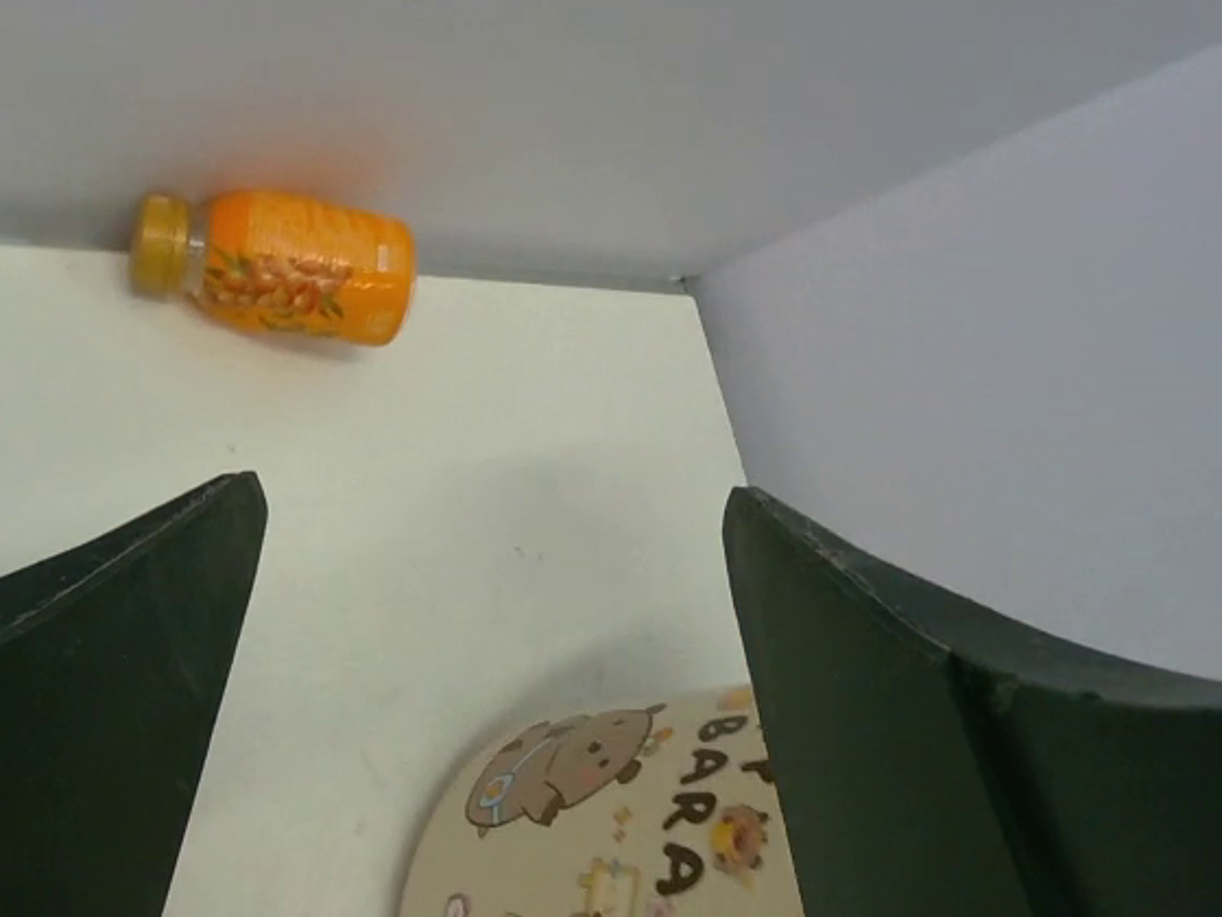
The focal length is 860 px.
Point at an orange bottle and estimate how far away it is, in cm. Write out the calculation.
Pixel: (269, 260)
Edge pixels: (134, 243), (413, 282)
Size in the image = sqrt((413 - 134)^2 + (282 - 243)^2) = 282 px
Physical size: about 11.7 cm
Distance = focal length * physical size / size in the image = 860 * 11.7 / 282 = 35.7 cm
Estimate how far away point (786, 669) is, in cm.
11.4
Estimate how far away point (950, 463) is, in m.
0.624
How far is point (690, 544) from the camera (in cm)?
61.3
